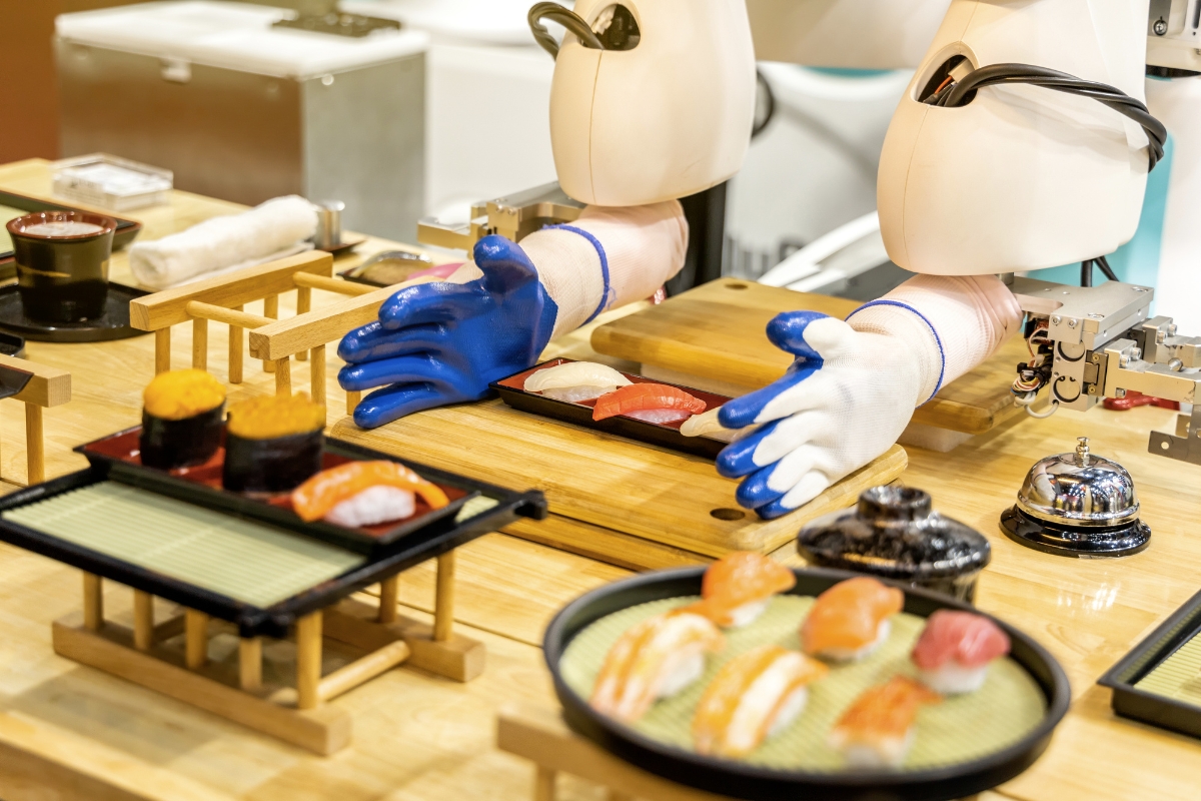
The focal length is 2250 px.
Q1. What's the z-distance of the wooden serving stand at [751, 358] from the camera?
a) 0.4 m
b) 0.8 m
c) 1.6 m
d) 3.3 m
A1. c)

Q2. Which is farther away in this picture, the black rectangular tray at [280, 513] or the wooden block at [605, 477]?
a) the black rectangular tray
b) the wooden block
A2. b)

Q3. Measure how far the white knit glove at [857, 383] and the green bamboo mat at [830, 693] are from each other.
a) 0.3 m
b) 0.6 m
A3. a)

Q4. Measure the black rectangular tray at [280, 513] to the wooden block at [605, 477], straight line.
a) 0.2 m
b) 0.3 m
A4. b)

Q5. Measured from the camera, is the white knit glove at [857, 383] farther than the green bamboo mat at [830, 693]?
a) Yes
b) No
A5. a)

